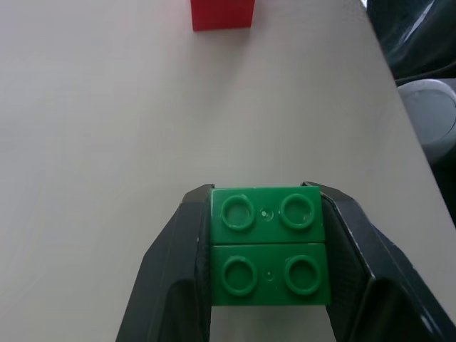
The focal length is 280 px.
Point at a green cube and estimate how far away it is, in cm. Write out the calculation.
Pixel: (270, 246)
Edge pixels: (271, 244), (271, 305)
Size in the image = 305 - 244 = 61 px
Real size: about 1.6 cm
Distance = focal length * real size / size in the image = 280 * 1.6 / 61 = 7.3 cm
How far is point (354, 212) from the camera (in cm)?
7.2
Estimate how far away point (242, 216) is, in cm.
7.7
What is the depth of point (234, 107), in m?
0.128
